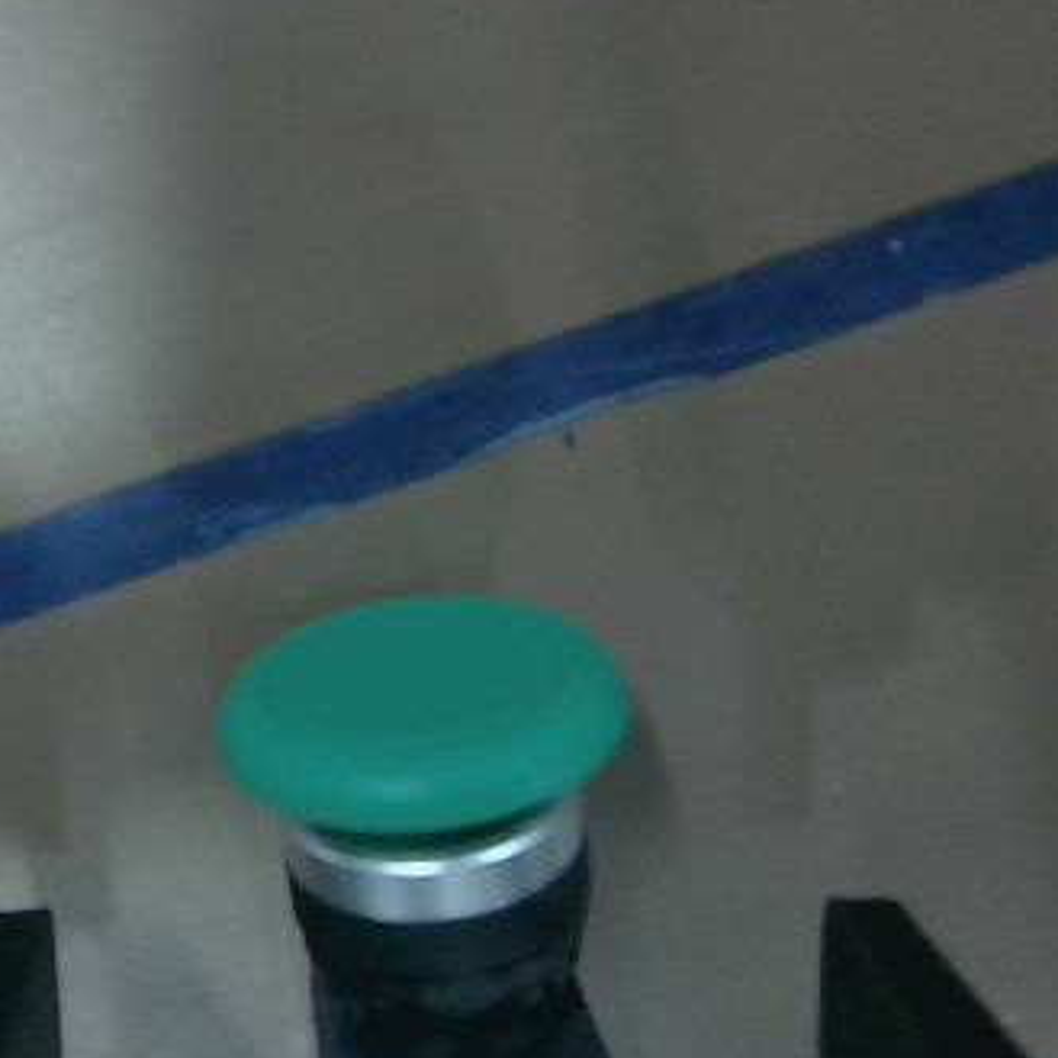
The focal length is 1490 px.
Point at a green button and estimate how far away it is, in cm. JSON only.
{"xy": [416, 712], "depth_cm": 13.7}
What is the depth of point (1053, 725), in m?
0.172
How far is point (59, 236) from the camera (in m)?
0.148
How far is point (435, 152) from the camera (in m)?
0.149
